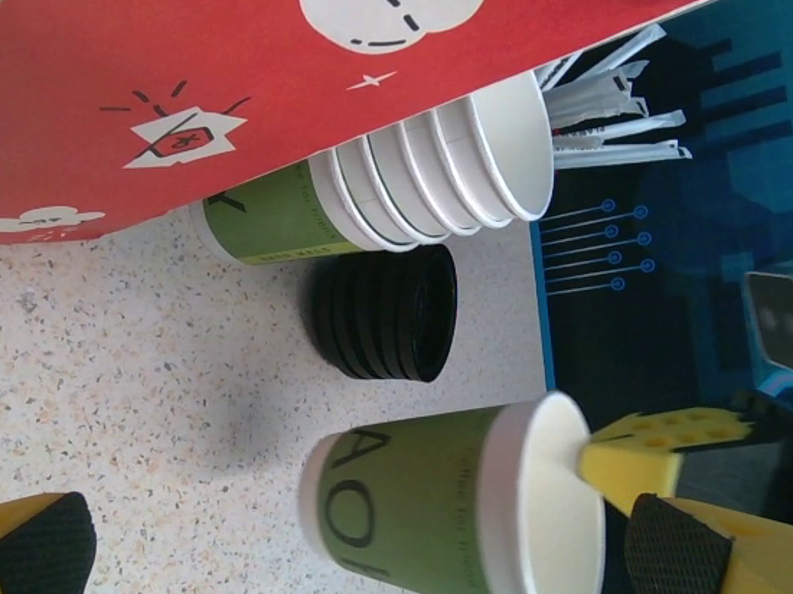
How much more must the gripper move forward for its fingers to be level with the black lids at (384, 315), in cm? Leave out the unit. 22.9
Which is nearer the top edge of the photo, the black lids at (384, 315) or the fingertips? the black lids at (384, 315)
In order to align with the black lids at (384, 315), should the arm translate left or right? right
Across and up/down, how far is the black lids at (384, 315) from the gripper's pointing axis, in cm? right 1.4, then down 7.6
